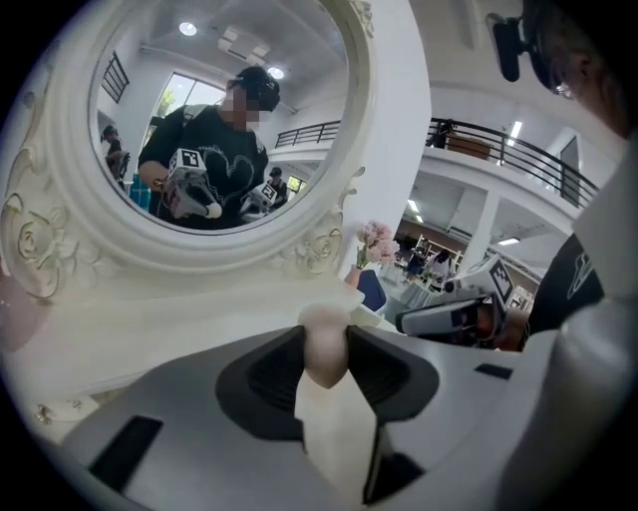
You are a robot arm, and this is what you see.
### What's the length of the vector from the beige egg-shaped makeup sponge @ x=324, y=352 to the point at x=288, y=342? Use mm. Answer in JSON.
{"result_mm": 28}

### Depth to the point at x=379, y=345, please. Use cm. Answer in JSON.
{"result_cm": 6.7}

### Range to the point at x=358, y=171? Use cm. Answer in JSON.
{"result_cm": 33.5}

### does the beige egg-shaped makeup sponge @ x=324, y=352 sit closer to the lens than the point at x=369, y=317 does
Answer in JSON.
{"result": true}

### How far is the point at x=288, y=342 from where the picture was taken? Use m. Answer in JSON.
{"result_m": 0.076}

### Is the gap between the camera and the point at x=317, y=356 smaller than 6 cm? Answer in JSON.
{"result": false}

